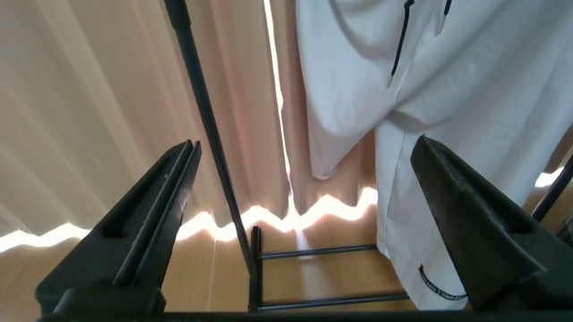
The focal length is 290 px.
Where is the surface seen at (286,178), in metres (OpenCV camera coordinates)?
(0.008, 0.058, 0.941)

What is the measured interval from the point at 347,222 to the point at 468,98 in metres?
0.70

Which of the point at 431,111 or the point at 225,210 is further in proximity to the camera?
the point at 225,210

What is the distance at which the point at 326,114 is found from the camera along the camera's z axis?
0.56m

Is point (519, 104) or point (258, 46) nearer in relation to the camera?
point (519, 104)

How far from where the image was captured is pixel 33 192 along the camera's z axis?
91.2cm

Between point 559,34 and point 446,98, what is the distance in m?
0.14

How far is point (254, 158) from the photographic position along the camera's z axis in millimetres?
925

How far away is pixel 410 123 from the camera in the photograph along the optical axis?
499 mm

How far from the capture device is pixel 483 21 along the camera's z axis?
0.32m

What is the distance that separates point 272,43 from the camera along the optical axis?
0.67 m

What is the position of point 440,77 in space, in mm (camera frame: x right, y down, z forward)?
(215, -115, 400)

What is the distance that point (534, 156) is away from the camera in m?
0.35

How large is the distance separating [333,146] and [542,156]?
325mm

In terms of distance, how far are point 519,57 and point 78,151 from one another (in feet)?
3.23

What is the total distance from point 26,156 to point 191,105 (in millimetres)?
510

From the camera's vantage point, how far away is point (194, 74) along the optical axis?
45.6 cm

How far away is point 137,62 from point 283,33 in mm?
355

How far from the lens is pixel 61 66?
0.69 meters

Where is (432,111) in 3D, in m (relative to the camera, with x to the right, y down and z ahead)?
(0.227, -0.075, 0.445)

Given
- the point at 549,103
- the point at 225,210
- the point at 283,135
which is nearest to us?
the point at 549,103

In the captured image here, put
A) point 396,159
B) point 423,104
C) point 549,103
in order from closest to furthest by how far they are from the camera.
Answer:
point 549,103 → point 423,104 → point 396,159

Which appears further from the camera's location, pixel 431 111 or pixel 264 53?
pixel 264 53
